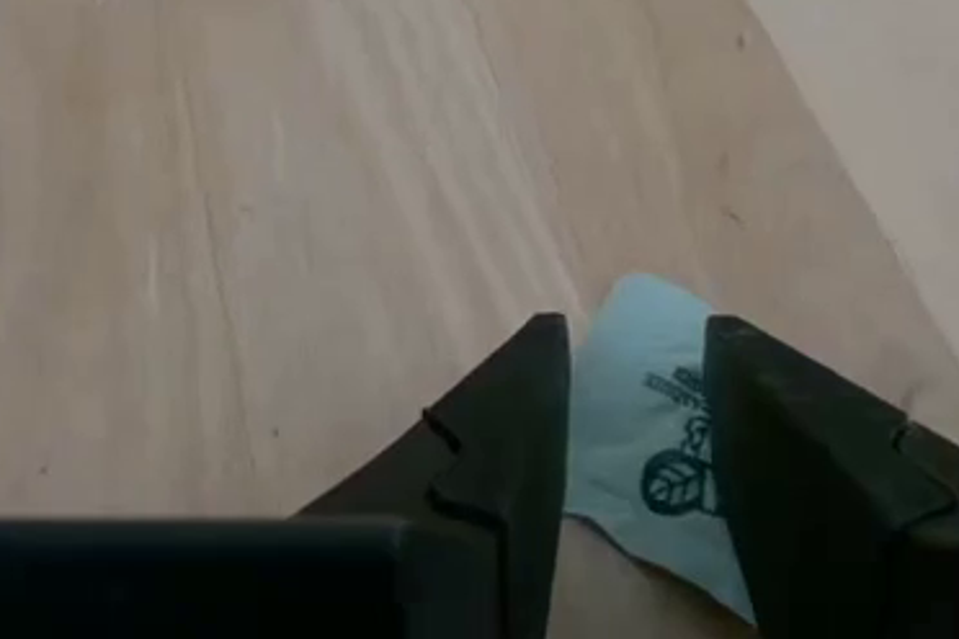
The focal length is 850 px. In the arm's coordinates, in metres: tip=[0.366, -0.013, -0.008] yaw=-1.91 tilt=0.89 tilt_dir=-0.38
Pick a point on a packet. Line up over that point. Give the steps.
Packet: at (630, 328)
Spot straight below the gripper: (630, 365)
Offset right in the picture: about 0.000 m
Offset up in the picture: about 0.005 m
Picture right, in the arm's axes = (cos(yaw), sin(yaw)) = (cos(-1.91), sin(-1.91)) = (-0.333, -0.943)
Picture up, in the arm's axes = (-sin(yaw), cos(yaw)) = (0.943, -0.333)
Move = offset right * picture right + offset up * picture up = 0.000 * (-0.333, -0.943) + 0.005 * (0.943, -0.333) = (0.005, -0.002) m
Target = tip + move = (0.366, -0.013) + (0.005, -0.002) = (0.371, -0.015) m
Distance to move = sqrt(0.005^2 + (-0.002)^2) = 0.005 m
Lined up before the move (within 0.02 m)? 0.005 < 0.02, so yes
